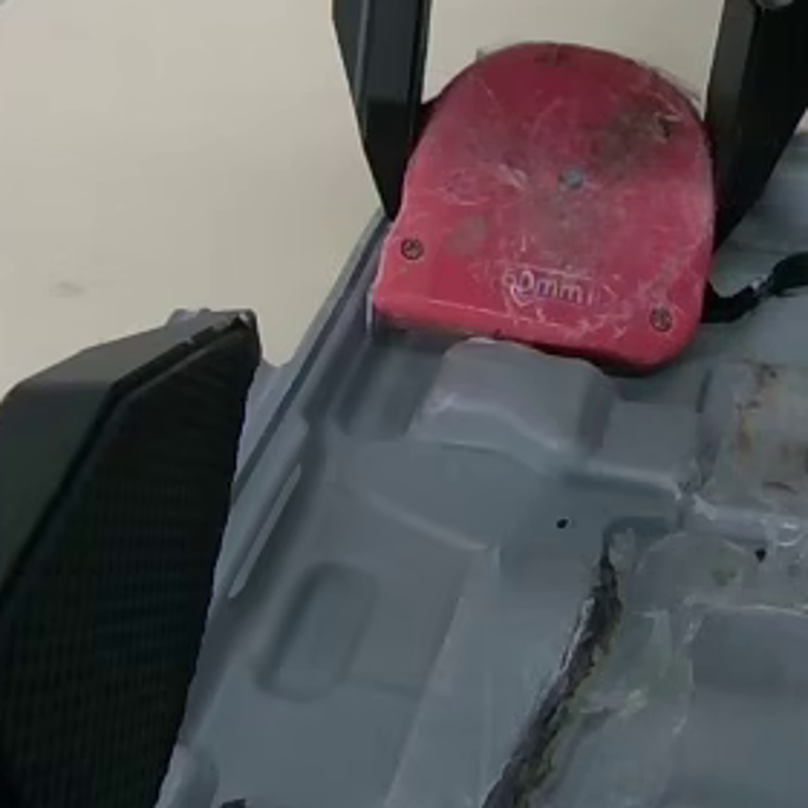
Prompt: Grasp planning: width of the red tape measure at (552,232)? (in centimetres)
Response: 5.6 cm.

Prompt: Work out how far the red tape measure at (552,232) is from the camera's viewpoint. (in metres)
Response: 0.204 m.

